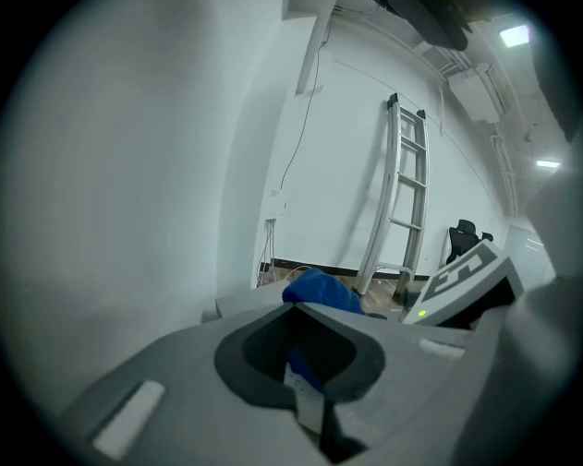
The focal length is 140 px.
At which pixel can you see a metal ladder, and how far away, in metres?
[402,200], 1.167 metres

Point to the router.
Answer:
(462, 284)

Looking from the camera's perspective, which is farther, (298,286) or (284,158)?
(284,158)

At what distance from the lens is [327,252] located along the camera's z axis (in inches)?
48.34

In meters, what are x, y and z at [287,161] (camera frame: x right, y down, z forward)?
(-0.027, -0.512, 0.924)

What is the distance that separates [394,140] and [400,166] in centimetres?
35.5

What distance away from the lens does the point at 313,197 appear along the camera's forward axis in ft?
3.606

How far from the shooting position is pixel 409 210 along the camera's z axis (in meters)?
1.198

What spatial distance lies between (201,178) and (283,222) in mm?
888

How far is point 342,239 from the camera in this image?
1.211 metres

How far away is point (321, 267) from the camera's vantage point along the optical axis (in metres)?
1.254

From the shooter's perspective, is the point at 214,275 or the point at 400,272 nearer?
the point at 214,275

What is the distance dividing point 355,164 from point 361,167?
2.63 inches

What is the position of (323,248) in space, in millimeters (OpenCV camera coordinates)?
(287, 140, 1216)

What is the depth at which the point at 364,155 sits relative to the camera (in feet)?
3.418

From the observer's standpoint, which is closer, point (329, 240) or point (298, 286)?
point (298, 286)

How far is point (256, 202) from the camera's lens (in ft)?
1.195

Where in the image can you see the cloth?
(319, 291)

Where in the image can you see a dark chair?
[462,241]

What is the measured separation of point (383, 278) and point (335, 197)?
106.5 centimetres

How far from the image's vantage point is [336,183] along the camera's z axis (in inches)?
42.77
